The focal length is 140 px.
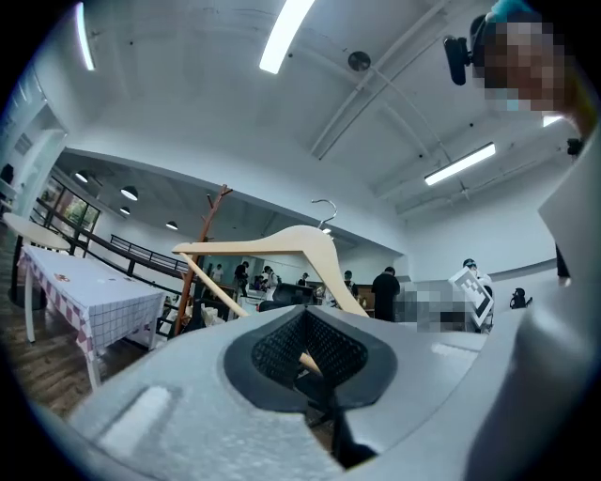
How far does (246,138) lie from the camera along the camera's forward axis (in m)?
1.917

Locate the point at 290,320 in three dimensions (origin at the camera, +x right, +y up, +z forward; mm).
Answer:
(-7, -54, 84)

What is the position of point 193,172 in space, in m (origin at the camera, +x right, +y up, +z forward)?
(-1.397, 0.859, 1.490)

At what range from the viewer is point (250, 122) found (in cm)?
198.0

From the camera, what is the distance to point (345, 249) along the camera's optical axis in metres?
5.021

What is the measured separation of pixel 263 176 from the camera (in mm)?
1905

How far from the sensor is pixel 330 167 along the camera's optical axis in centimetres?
245.6

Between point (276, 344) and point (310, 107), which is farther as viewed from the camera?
point (310, 107)

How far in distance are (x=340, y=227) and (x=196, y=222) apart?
618.2cm

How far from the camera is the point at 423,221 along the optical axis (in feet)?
8.989

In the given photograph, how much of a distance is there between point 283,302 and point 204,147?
228.5 cm

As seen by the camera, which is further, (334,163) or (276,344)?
(334,163)

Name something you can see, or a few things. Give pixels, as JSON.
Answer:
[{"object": "wire hook", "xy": [335, 211]}]

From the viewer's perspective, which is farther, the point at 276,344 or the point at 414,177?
the point at 414,177

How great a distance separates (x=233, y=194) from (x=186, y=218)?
17.543 feet

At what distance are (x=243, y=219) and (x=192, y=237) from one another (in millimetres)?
2648

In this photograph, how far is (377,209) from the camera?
2767 mm

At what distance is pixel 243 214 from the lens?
200.78 inches
